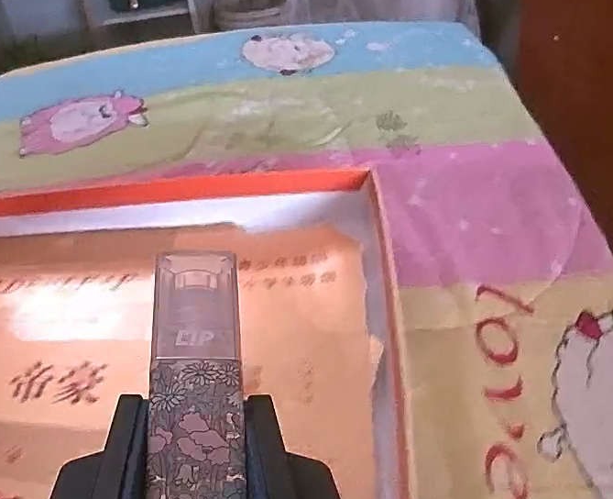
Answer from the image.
> How much distance separates the camera from the floral-printed lip-gloss tube at (197, 425), in centimeters?
About 11 cm
> Verify: the spot at (476, 181) has smaller depth from the camera than the spot at (31, 30). Yes or no?
Yes
> Depth estimate for the spot at (135, 283), please. (Unit: centimeters)
About 28 cm
